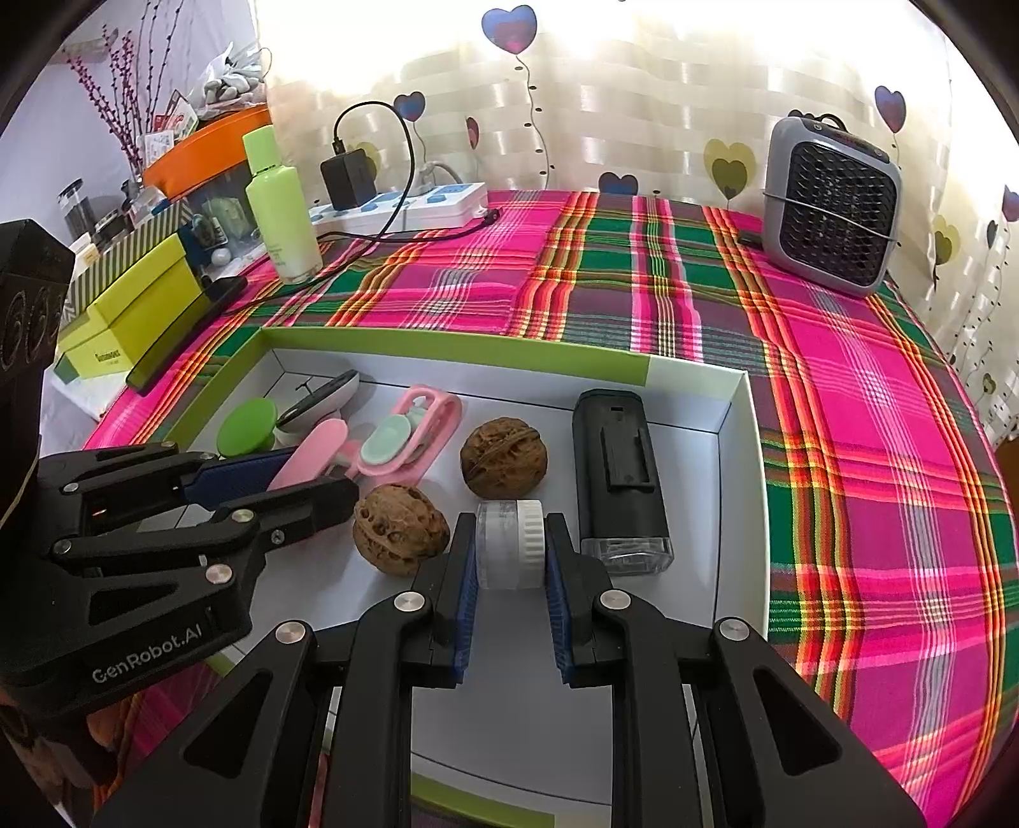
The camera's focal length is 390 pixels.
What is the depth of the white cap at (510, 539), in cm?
11.3
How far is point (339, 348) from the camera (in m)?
0.177
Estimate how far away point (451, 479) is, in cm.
14.8
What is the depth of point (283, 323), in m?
0.253
